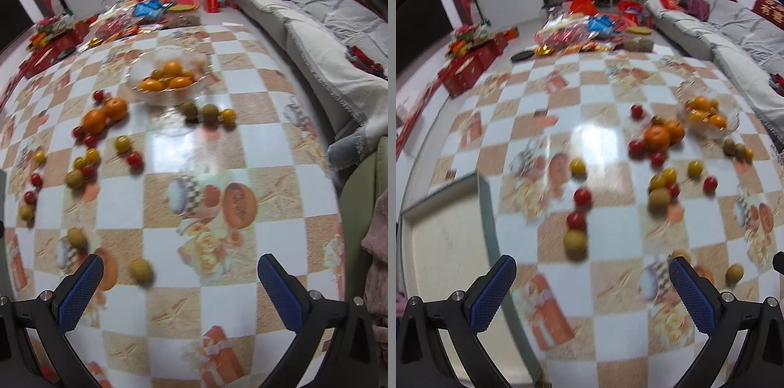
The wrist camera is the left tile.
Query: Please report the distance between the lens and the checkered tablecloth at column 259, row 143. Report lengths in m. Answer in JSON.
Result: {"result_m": 0.223}
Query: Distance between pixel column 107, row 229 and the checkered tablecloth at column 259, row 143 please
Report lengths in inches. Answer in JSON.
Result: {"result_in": 8.6}
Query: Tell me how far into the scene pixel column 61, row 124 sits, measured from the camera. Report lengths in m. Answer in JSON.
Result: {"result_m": 0.260}
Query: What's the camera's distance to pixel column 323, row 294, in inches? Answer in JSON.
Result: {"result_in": 6.1}
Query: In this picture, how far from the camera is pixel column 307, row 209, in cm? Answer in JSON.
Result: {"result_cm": 19.1}
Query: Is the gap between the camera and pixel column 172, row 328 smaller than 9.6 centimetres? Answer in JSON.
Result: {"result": false}
